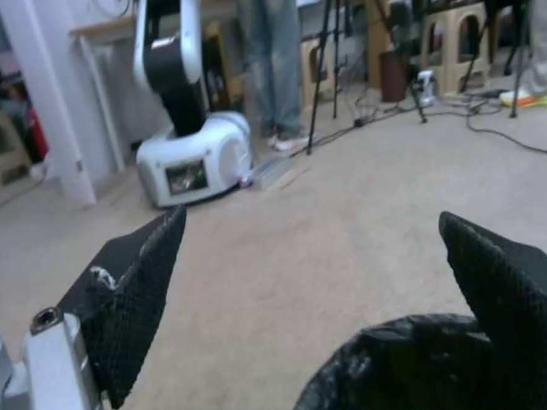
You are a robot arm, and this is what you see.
Query: Of point <269, 31> and point <135, 66>, which one is farther from the camera? Tell me briefly.
Result: Point <269, 31>, by depth.
Query: Now determine: point <526, 116> or point <438, 295>, which is farther from the camera? Tell me briefly.
Result: Point <526, 116>.
Query: need distance point <135, 66> to point <295, 238>
(Unit: feet) Tell me briefly.
Result: My estimate is 2.6 feet.
Query: Okay, point <433, 112> versus point <295, 238>: which one's closer to the camera? Tell me briefly.
Result: Point <295, 238>.
Query: From this vantage point, how far off is point <238, 144>, in feet? Tell me briefly.
Result: Depth: 4.2 feet.
